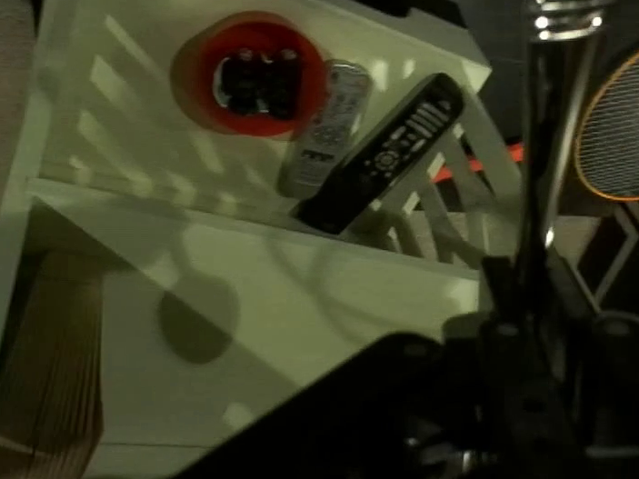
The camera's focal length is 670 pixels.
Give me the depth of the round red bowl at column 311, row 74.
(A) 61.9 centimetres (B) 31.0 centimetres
(A) 61.9 centimetres
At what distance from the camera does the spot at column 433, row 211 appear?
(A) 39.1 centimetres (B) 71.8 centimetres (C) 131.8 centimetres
(B) 71.8 centimetres
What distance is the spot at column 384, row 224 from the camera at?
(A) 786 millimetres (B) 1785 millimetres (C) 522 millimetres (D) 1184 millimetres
(A) 786 millimetres
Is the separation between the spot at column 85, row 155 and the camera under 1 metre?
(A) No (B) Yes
(B) Yes
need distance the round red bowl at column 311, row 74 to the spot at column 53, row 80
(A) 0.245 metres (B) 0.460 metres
(A) 0.245 metres
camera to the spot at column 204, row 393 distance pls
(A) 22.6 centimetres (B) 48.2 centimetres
(B) 48.2 centimetres
